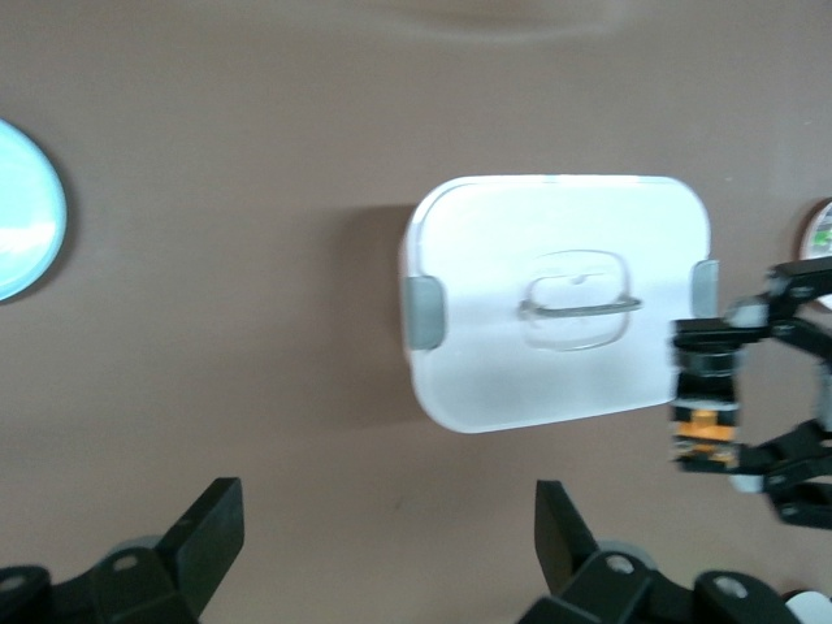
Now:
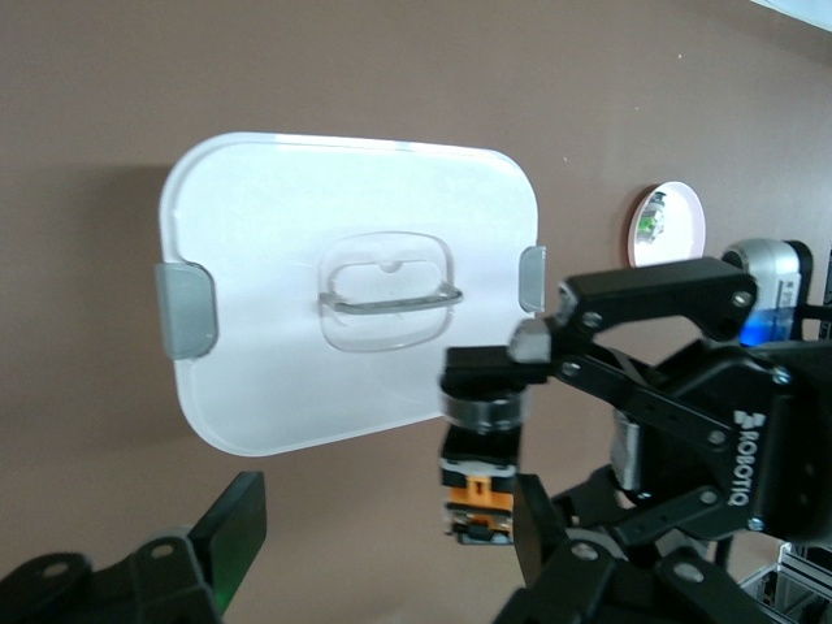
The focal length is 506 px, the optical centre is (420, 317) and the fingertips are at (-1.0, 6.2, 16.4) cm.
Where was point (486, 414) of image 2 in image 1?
[711, 364]
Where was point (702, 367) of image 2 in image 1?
out of view
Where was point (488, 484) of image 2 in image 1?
[713, 417]
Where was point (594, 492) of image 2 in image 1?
[797, 438]
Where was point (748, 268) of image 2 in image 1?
out of view
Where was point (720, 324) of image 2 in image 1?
out of view
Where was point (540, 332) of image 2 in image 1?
[755, 303]
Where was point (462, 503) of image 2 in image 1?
[688, 435]
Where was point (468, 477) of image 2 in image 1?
[697, 412]
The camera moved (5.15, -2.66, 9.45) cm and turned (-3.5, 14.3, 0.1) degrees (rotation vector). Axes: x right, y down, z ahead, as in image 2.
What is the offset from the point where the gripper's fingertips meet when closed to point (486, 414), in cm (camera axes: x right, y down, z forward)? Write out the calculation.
Same point in image 1: (711, 364)
Lens distortion: small
Corrected for the turn = (711, 364) rotated by (3.5, -14.3, -0.1) degrees = (561, 329)
Shift in y = 329 - 414 = -85 px
Pixels from centre = 329 - 317 = 12 px
Depth = (focal length * move down - pixels from centre * move ahead) / shift = (506 * (-2.66) - 12 * 9.45) / (-85) = (-1345.96 - 113.4) / (-85) = -1459.36 / (-85) = 17.2 cm
Right of the camera = (x - centre x) * depth / focal length = (486 - 420) * 17.2 / 506 = 2.2 cm
Down from the camera = (y - centre y) * depth / focal length = (414 - 317) * 17.2 / 506 = 3.3 cm
Offset = (right, down, depth) - fingertips = (2.2, 3.3, 17.2) - (-1.0, 6.2, 16.4) = (3.2, -2.9, 0.8) cm
Would the fingertips close on that exact spot? no
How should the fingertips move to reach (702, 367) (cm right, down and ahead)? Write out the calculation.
Same point in image 1: out of view, so can't triangulate
Estimated depth ≈ 18.0 cm
Right of the camera ≈ 10.2 cm
Down from the camera ≈ 1.8 cm
Offset = (right, down, depth) - fingertips = (10.2, 1.8, 18.0) - (-1.0, 6.2, 16.4) = (11.2, -4.4, 1.6) cm
Would the fingertips close on that exact spot? no
